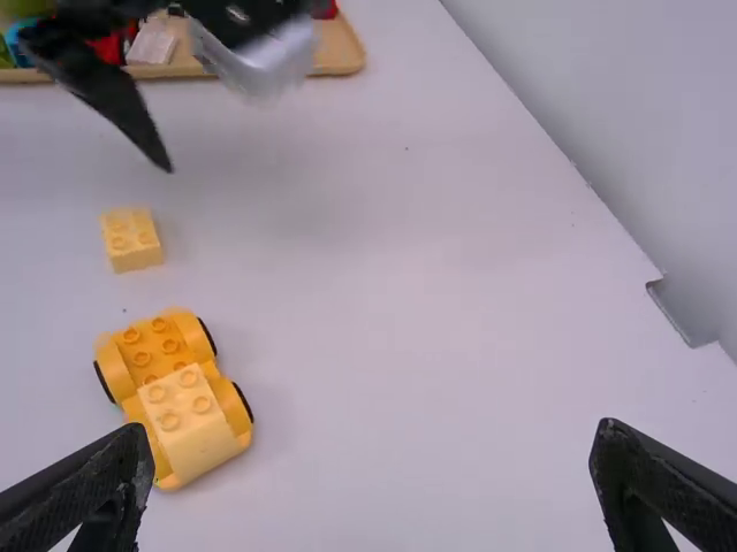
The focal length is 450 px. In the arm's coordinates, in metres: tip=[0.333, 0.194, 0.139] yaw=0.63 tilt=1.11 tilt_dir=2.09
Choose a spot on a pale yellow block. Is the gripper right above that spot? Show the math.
Pale yellow block: pixel (184, 420)
Going straight down, the gripper lands at: (303, 547)
Error right in the picture ≈ -0.065 m
Error up in the picture ≈ 0.049 m
Picture right, in the arm's axes = (cos(yaw), sin(yaw)) = (cos(0.63), sin(0.63)) = (0.808, 0.589)
Picture up, in the arm's axes = (-sin(yaw), cos(yaw)) = (-0.589, 0.808)
Move = error right × picture right + error up × picture up = -0.065 × (0.808, 0.589) + 0.049 × (-0.589, 0.808) = (-0.081, 0.001) m
Goal = tip + move = (0.333, 0.194) + (-0.081, 0.001) = (0.252, 0.195) m
Length of the move = √((-0.081)² + 0.001²) = 0.081 m
Lined up (within 0.02 m)? 0.081 ≥ 0.02, so no
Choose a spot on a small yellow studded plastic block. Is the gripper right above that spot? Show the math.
Small yellow studded plastic block: pixel (131, 238)
Going straight down, the gripper lands at: (303, 547)
Error right in the picture ≈ -0.130 m
Error up in the picture ≈ 0.173 m
Picture right, in the arm's axes = (cos(yaw), sin(yaw)) = (cos(0.63), sin(0.63)) = (0.808, 0.589)
Picture up, in the arm's axes = (-sin(yaw), cos(yaw)) = (-0.589, 0.808)
Move = error right × picture right + error up × picture up = -0.130 × (0.808, 0.589) + 0.173 × (-0.589, 0.808) = (-0.207, 0.063) m
Goal = tip + move = (0.333, 0.194) + (-0.207, 0.063) = (0.126, 0.257) m
Length of the move = √((-0.207)² + 0.063²) = 0.216 m
Lined up (within 0.02 m)? 0.216 ≥ 0.02, so no
